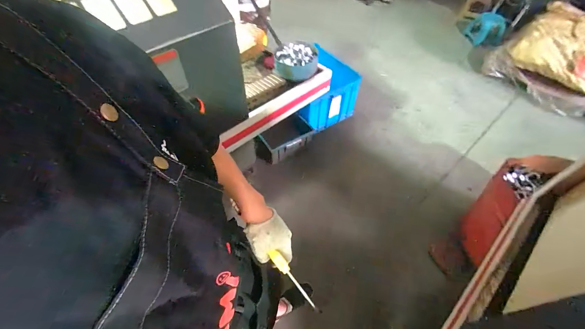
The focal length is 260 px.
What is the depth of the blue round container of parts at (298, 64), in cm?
118.2
